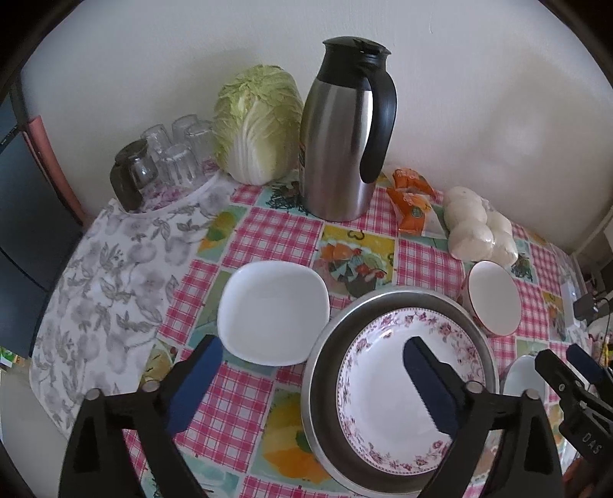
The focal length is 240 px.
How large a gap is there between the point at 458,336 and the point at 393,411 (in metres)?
0.115

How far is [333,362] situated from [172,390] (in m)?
0.162

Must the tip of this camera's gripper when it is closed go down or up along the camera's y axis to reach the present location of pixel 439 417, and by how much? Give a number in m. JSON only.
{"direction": "down", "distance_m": 0.021}

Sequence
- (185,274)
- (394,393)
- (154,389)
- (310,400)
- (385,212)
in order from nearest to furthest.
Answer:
(154,389)
(310,400)
(394,393)
(185,274)
(385,212)

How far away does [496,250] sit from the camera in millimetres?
296

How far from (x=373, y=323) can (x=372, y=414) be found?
105 mm

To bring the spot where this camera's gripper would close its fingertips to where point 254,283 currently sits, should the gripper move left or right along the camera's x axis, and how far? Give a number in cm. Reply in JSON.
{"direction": "left", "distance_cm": 6.4}

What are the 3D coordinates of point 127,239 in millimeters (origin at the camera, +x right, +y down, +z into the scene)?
(-340, -56, 336)

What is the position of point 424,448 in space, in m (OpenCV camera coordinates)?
(0.124, 0.194, 0.178)

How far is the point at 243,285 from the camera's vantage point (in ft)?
0.825

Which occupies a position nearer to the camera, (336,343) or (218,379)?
(336,343)

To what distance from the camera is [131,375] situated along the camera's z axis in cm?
22.4

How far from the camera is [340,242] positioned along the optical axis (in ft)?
1.147

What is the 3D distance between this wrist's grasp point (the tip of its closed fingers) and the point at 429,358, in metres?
0.068

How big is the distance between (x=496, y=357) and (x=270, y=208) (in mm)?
442

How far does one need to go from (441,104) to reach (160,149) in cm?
56.7

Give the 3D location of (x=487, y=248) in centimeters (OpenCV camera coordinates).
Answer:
(28.1, -3.4, 29.7)

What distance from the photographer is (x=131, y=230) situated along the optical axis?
34.6cm

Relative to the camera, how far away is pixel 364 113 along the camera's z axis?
22.6 centimetres

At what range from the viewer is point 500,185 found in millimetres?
393

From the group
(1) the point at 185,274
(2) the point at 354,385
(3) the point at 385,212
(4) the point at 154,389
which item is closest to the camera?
(4) the point at 154,389

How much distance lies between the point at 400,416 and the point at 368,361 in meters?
0.085

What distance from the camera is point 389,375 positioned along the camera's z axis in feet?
0.784

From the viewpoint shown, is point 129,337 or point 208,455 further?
point 129,337

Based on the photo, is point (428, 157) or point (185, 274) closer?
point (185, 274)

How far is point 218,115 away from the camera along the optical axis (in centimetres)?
27.4

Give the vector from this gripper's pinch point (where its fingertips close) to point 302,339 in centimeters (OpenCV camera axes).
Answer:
(-0.9, 4.5, 12.9)
